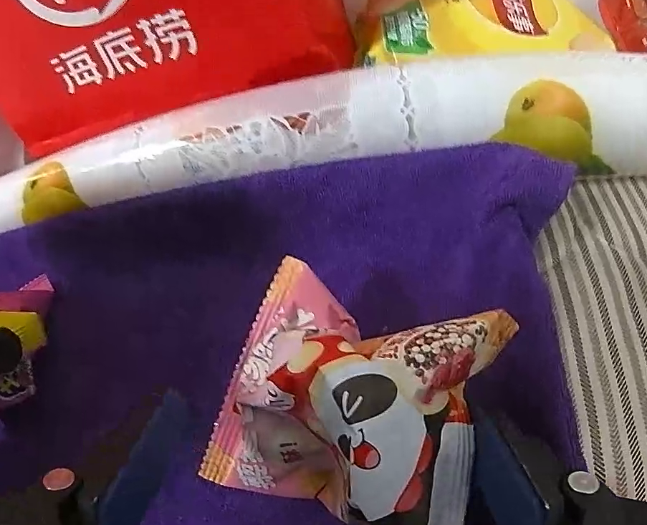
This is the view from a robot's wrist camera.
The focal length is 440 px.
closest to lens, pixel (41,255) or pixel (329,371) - pixel (329,371)
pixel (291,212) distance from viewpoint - 19 centimetres
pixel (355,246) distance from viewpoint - 18 centimetres
